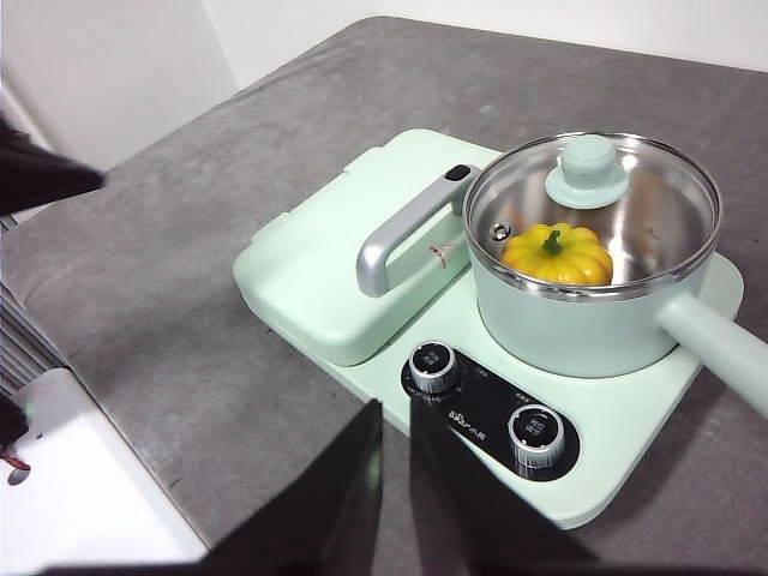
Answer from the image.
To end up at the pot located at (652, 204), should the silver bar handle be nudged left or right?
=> right
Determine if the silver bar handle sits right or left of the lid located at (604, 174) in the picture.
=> left
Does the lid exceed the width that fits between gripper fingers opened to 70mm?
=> yes
